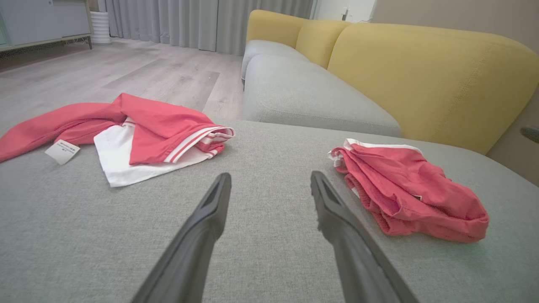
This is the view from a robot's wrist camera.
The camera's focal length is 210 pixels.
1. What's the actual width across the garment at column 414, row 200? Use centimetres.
My estimate is 10.3 centimetres.
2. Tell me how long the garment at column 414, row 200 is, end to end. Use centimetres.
That's around 19.1 centimetres.
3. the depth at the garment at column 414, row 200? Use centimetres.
I'd estimate 22.1 centimetres.
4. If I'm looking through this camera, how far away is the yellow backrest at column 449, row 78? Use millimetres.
Roughly 641 millimetres from the viewpoint.
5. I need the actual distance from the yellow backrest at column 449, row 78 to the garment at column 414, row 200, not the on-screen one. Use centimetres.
Just about 67.3 centimetres.
